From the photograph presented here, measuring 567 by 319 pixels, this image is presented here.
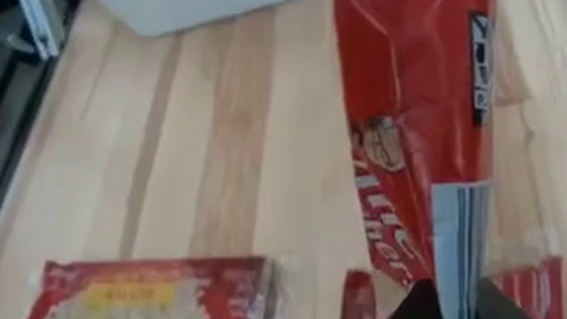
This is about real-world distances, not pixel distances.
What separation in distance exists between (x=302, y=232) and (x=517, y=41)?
0.174 meters

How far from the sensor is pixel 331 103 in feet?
1.192

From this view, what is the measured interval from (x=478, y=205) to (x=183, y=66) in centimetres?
40.6

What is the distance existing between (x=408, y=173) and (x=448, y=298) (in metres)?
0.023

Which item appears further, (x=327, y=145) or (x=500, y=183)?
(x=327, y=145)

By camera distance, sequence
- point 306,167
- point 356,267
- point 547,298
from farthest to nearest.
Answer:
point 306,167 > point 356,267 > point 547,298

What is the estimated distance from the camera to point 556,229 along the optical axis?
0.241m

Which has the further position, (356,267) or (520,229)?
(356,267)

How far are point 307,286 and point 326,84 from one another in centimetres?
14.6

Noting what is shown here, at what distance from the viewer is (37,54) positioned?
0.590 metres

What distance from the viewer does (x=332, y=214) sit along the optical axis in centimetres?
31.2

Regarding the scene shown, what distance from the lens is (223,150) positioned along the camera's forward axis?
38.7 centimetres

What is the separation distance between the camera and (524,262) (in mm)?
240

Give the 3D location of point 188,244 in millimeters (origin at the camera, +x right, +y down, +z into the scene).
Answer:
(-57, 54, 353)

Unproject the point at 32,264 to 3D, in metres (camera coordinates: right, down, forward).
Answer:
(-0.174, 0.076, 0.415)

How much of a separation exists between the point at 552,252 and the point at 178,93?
311 mm

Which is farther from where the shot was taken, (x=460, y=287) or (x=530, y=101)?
(x=530, y=101)

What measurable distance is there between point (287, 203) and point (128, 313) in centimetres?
10.9

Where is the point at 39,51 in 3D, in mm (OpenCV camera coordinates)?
(-226, -100, 577)

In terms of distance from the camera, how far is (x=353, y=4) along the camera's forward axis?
95 mm

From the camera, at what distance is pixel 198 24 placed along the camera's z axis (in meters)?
0.484

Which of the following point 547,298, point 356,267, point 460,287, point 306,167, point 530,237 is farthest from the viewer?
point 306,167

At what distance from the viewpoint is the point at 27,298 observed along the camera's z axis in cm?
39.6
